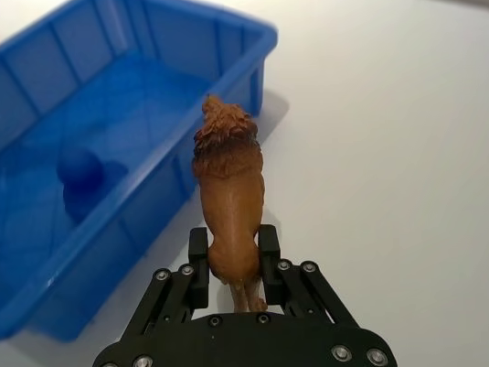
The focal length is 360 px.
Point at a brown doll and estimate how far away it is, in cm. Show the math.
Position in the image: (226, 169)
Opposite edges: (201, 205), (263, 201)
Size in pixels = sqrt((263 - 201)**2 + (205 - 201)**2) = 62 px
Physical size ~ 2.9 cm
Depth = focal length * physical size / size in pixels = 360 * 2.9 / 62 = 16.8 cm
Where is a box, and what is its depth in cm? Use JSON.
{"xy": [188, 5], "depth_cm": 28.6}
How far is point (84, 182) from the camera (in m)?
0.236
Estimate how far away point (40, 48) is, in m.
0.289
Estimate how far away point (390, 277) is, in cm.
21.3
